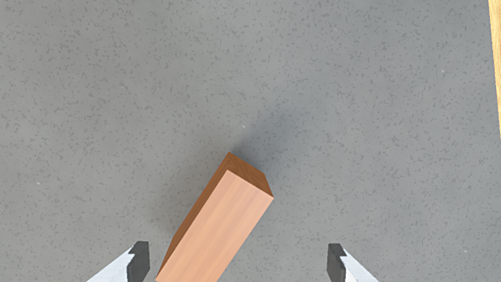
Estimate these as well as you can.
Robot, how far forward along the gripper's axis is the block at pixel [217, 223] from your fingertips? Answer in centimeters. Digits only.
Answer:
7.5
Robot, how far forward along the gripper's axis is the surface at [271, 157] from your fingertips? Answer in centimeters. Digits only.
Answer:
14.6
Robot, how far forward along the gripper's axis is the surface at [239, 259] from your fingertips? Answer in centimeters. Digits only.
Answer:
14.5
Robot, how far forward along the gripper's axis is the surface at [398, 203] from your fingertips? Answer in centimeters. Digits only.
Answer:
15.7
